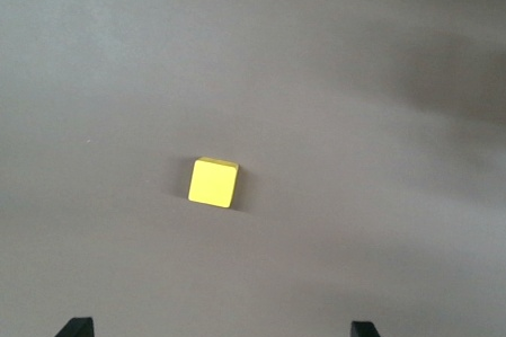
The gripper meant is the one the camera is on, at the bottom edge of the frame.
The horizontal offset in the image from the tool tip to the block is 1.4 inches to the left.
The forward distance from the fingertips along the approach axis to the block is 14.1 inches.
